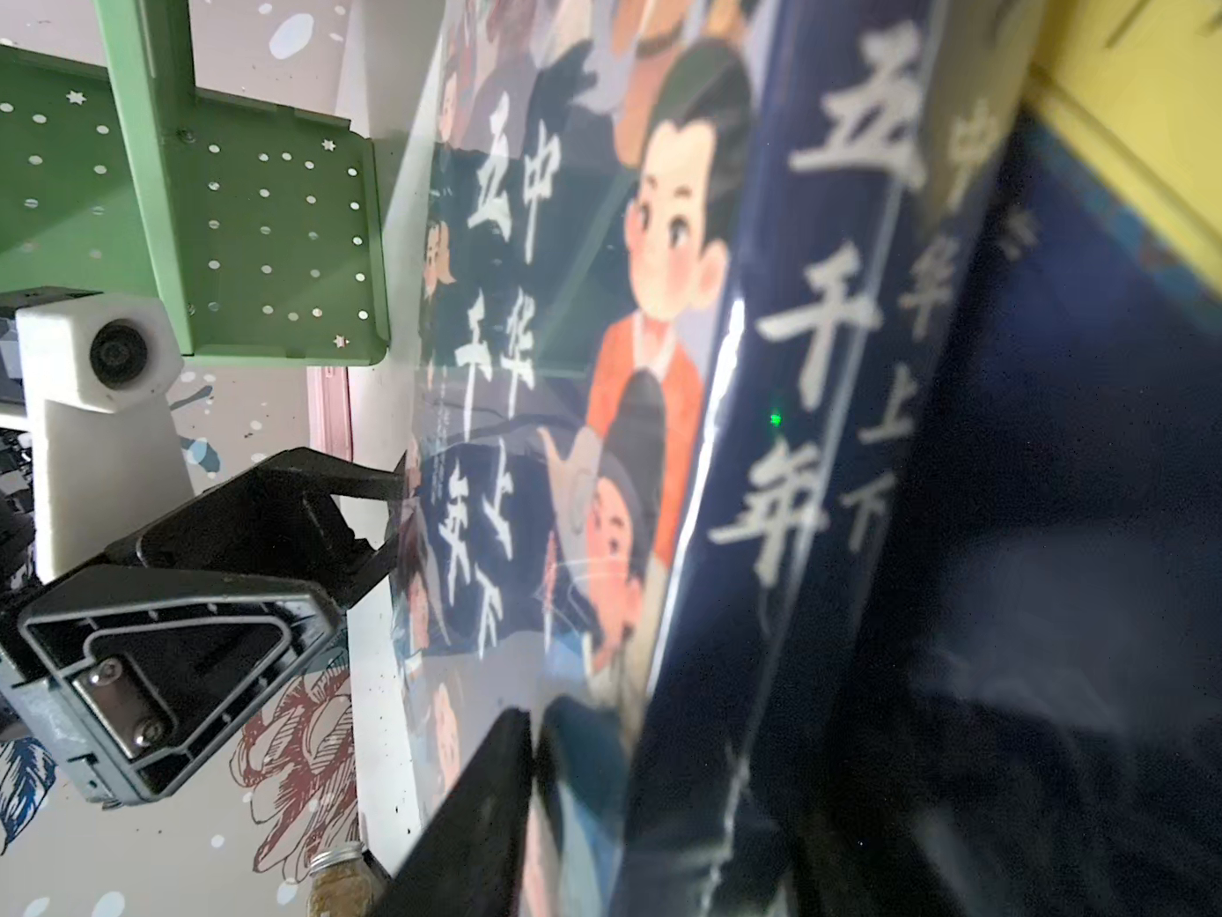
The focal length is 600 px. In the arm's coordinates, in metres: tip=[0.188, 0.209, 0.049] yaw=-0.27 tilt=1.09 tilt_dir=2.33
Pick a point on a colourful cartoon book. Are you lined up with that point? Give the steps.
Colourful cartoon book: at (737, 60)
Going straight down, the gripper lands at: (754, 700)
Gap right in the image ≈ 0.039 m (measured in the arm's xy plane; from this camera angle, the point appears left of the landing spot)
Gap up in the image ≈ 0.079 m
Image right, in the arm's axes = (cos(yaw), sin(yaw)) = (cos(-0.27), sin(-0.27)) = (0.964, -0.267)
Image up, in the arm's axes = (-sin(yaw), cos(yaw)) = (0.267, 0.964)
Move = gap right · image right + gap up · image up = 0.039 · (0.964, -0.267) + 0.079 · (0.267, 0.964) = (0.059, 0.066) m
Target = tip + move = (0.188, 0.209) + (0.059, 0.066) = (0.247, 0.275) m
Length of the move = √(0.059² + 0.066²) = 0.089 m
Lined up (within 0.02 m)? 0.089 ≥ 0.02, so no
